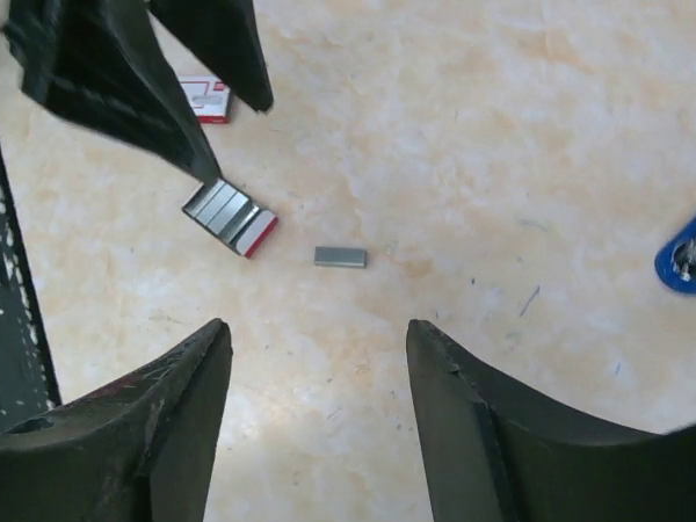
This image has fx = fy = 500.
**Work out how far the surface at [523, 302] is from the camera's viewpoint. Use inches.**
13.4 in

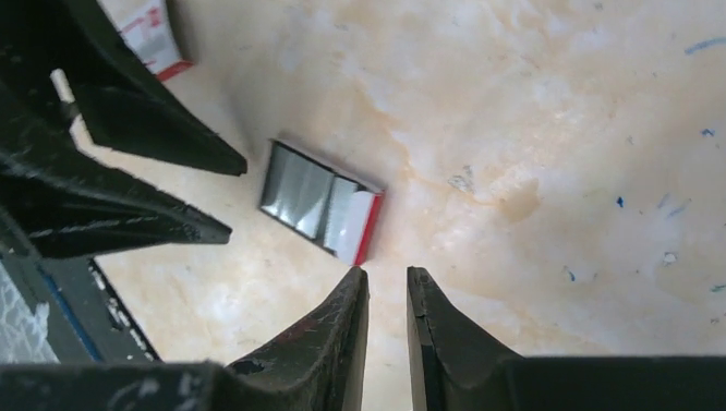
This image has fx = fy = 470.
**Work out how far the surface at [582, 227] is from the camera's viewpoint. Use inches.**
6.8 in

